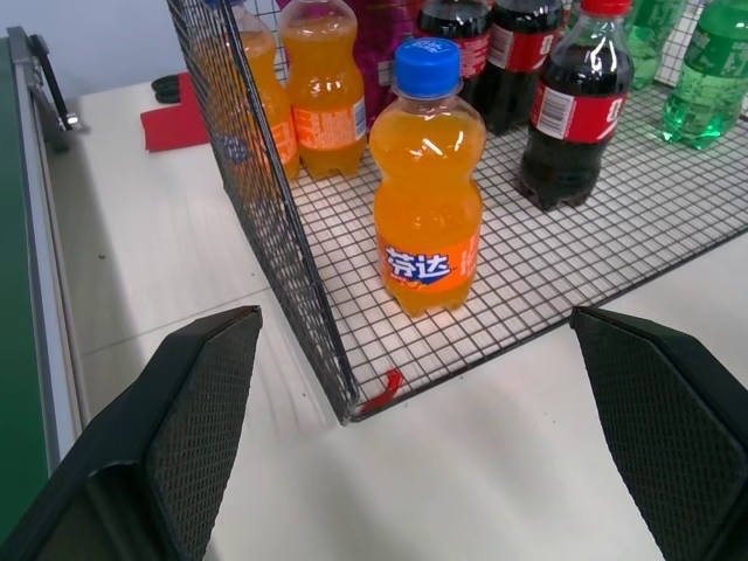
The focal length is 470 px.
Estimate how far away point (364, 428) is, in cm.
26.1
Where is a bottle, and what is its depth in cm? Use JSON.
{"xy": [427, 140], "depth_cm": 22.5}
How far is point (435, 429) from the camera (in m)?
0.26
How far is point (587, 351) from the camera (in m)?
0.10
